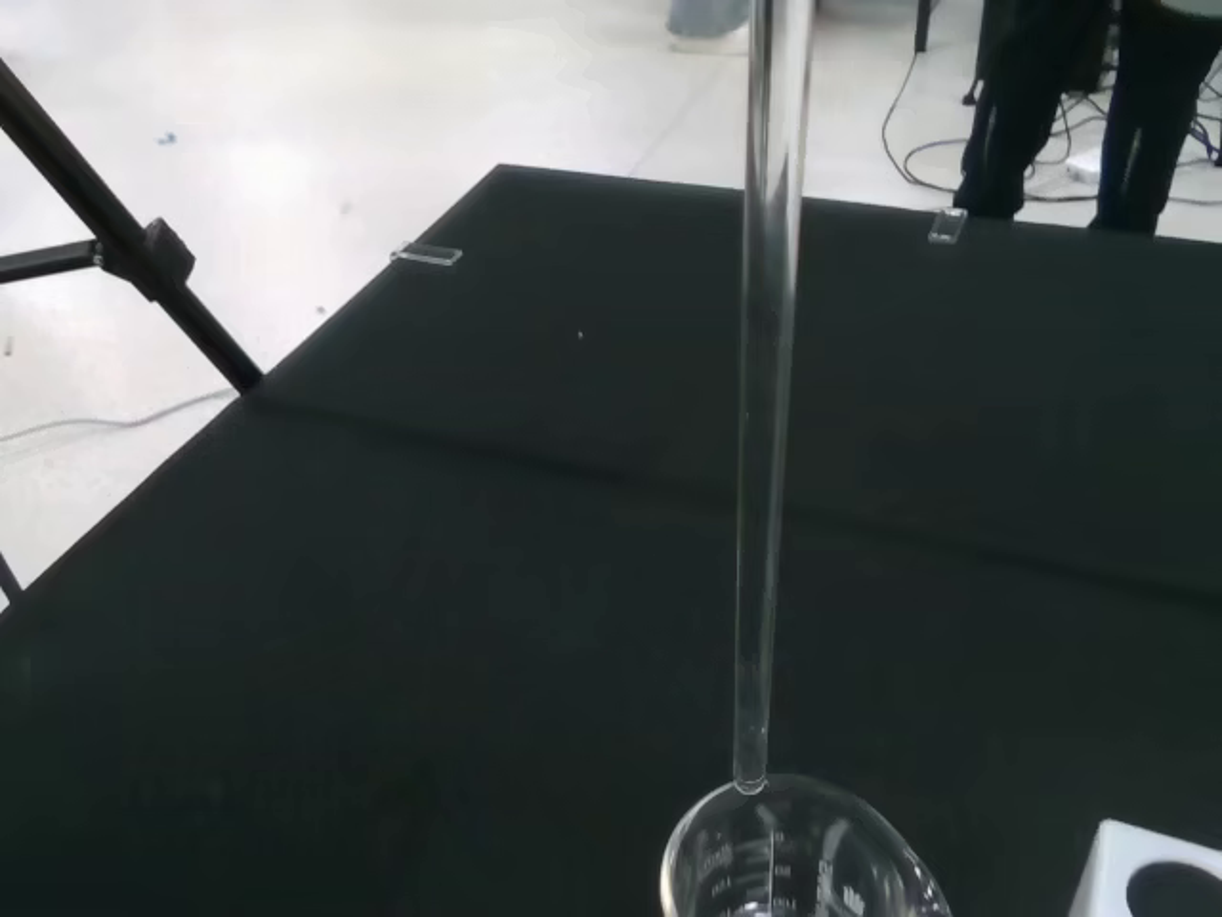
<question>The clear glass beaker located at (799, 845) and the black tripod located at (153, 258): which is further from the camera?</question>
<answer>That would be the black tripod.</answer>
